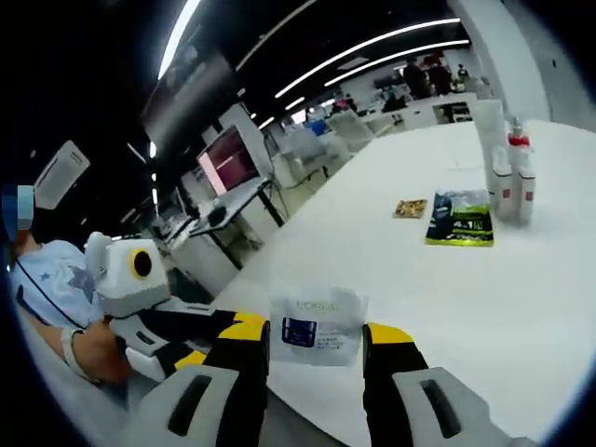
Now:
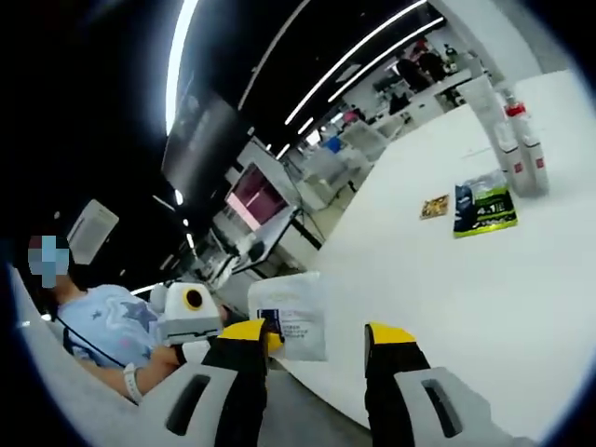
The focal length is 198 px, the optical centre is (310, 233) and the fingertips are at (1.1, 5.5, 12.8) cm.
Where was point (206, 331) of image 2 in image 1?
[153, 303]
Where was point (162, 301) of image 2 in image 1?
[101, 258]
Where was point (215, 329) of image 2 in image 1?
[163, 300]
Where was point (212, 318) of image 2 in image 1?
[160, 287]
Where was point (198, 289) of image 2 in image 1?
[148, 250]
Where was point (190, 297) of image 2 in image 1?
[138, 261]
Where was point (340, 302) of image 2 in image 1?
[294, 283]
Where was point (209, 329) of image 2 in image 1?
[157, 301]
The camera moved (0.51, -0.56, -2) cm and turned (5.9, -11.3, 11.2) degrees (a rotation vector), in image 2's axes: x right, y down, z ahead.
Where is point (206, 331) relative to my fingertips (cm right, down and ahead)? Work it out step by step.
Same point in image 1: (153, 303)
Lens distortion: too large to triangulate
Depth ≈ 18.5 cm
Right of the camera ≈ -12.1 cm
Down from the camera ≈ 11.3 cm
Offset = (right, down, depth) − fingertips = (-12.1, 11.3, 18.5) − (1.1, 5.5, 12.8) = (-13.2, 5.8, 5.7) cm
Between the fingers? no
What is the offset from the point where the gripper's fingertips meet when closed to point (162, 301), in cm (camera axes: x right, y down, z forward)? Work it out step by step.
Same point in image 1: (101, 258)
Lens distortion: too large to triangulate
Depth ≈ 17.5 cm
Right of the camera ≈ -17.6 cm
Down from the camera ≈ 8.1 cm
Offset = (right, down, depth) − fingertips = (-17.6, 8.1, 17.5) − (1.1, 5.5, 12.8) = (-18.7, 2.6, 4.7) cm
Between the fingers? no
